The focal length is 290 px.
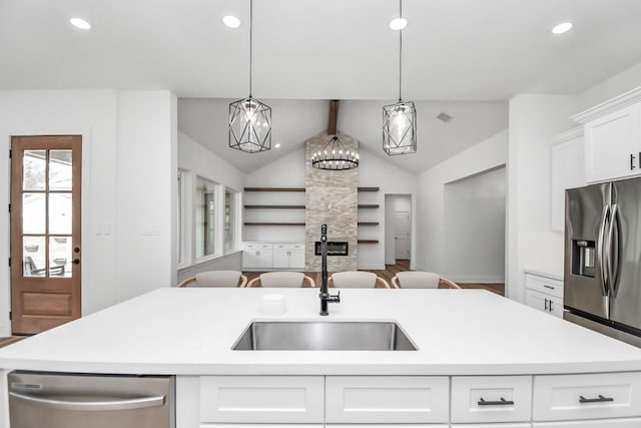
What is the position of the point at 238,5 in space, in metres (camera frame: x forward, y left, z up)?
(1.99, 0.55, 1.41)

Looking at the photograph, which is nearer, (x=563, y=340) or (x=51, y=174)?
(x=563, y=340)

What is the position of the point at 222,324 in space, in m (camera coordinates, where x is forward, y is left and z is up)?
(1.34, 0.45, -0.50)

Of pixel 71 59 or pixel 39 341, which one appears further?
pixel 71 59

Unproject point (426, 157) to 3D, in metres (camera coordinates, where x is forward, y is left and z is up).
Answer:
(6.75, -2.43, 1.29)

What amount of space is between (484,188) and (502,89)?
3883 mm

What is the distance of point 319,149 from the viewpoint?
760cm

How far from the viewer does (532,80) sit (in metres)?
2.87

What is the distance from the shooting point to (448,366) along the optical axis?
3.17 feet

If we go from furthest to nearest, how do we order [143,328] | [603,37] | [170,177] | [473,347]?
[170,177] → [603,37] → [143,328] → [473,347]

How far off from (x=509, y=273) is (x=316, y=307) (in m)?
2.70

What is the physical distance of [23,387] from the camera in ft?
3.24

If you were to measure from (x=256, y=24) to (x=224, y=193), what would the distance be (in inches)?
176

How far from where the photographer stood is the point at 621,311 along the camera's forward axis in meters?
1.75

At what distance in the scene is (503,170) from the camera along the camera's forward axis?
6.29 meters

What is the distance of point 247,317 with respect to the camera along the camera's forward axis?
1.45 meters

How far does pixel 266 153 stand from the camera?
7.12 metres

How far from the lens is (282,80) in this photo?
2.93 meters

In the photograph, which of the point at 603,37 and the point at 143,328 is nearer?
the point at 143,328

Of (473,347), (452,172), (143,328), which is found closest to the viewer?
(473,347)

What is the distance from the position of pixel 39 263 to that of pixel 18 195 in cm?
75

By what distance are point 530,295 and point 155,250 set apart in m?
3.92

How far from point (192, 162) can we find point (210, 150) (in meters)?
0.81
